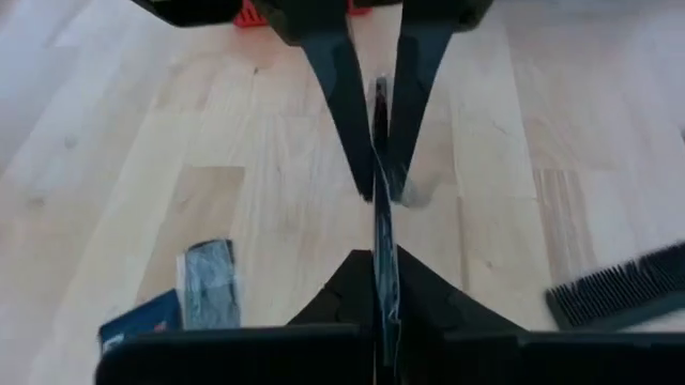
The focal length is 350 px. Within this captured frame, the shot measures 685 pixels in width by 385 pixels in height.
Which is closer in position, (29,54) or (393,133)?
(393,133)

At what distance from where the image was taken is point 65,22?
33.9 cm

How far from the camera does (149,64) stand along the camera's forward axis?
298 mm

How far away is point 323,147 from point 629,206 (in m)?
0.19

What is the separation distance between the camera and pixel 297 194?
224 millimetres

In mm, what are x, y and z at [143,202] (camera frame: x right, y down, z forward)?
(-136, 4, 233)

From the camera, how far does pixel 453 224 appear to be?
20.3 cm

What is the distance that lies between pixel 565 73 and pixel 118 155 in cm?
33.1

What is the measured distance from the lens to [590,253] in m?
0.19

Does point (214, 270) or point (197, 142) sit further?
point (197, 142)

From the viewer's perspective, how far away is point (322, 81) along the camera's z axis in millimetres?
107

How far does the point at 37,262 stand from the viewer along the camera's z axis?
0.721 feet

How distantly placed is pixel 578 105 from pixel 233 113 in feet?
0.80

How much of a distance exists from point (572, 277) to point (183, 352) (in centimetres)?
20.3

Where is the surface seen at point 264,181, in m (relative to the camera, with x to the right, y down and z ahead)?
(-0.053, -0.010, 0.230)

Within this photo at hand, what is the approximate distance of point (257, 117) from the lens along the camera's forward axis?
257mm

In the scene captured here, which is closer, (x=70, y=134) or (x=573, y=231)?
(x=573, y=231)
